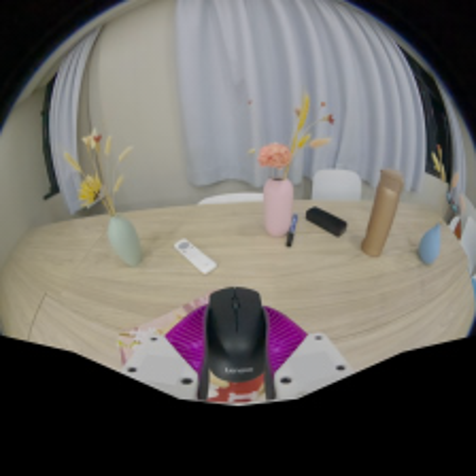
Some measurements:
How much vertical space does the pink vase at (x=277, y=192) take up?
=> 5.7 inches
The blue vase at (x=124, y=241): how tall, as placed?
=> 5.1 inches
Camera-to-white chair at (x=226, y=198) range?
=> 28.8 inches
